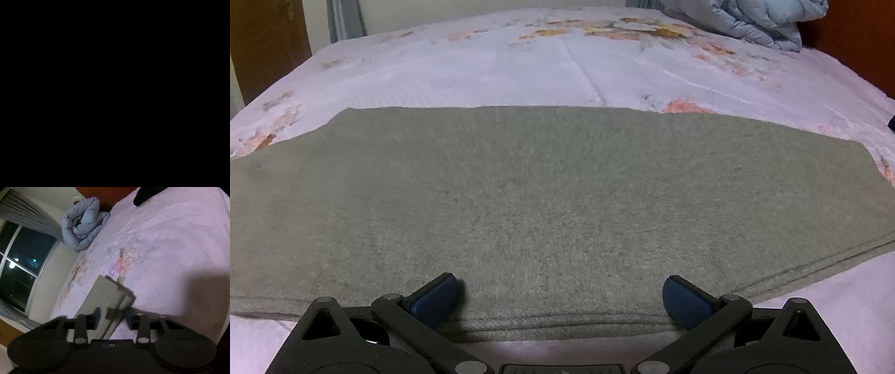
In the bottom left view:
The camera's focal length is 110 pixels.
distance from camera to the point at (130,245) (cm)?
Roughly 24.7 centimetres from the viewpoint.
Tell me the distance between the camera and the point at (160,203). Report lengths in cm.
Looks like 21.4 centimetres.
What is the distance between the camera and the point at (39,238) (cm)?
Looks like 141.3 centimetres.
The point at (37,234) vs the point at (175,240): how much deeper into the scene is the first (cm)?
I'd say 123.2 centimetres.
